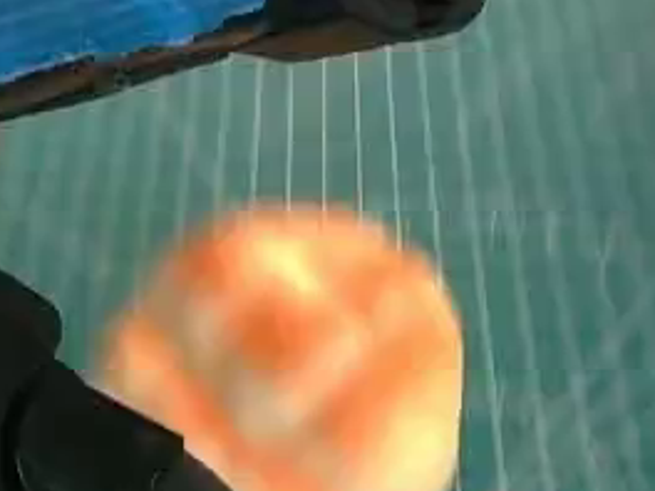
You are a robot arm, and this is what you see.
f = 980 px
Q1. What's the z-distance of the roll near (286, 383) from the camera, in cm? Return JSON.
A1. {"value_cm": 17.2}

Q2. Say how much deeper the surface at (358, 63) sits than the surface at (633, 281). [cm] Return JSON.
A2. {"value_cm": 4.9}

Q3. Estimate how far from the lens the surface at (566, 348) is. [cm] Return JSON.
A3. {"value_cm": 22.4}

